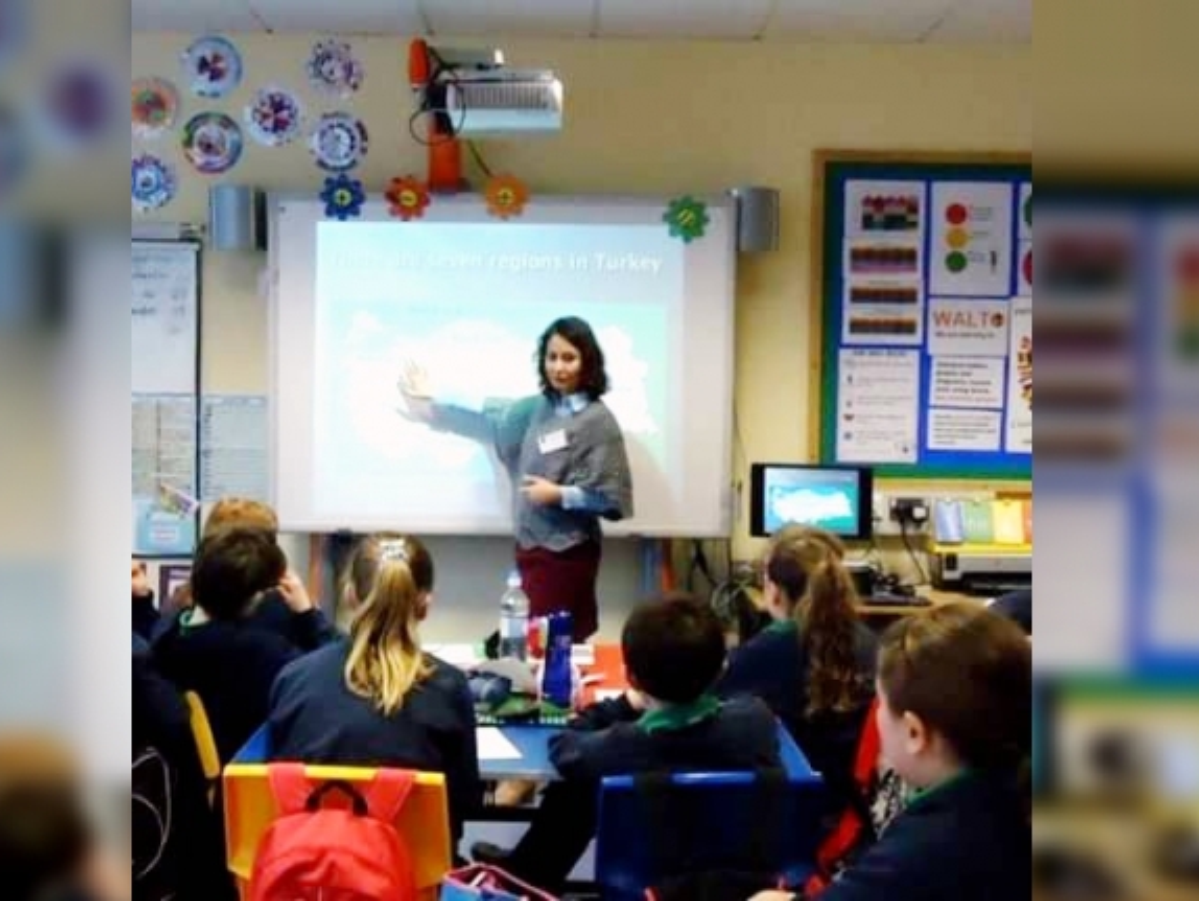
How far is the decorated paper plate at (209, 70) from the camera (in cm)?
471.1
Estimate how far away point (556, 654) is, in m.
2.797
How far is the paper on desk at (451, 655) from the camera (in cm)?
329.1
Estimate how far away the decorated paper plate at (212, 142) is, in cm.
473.0
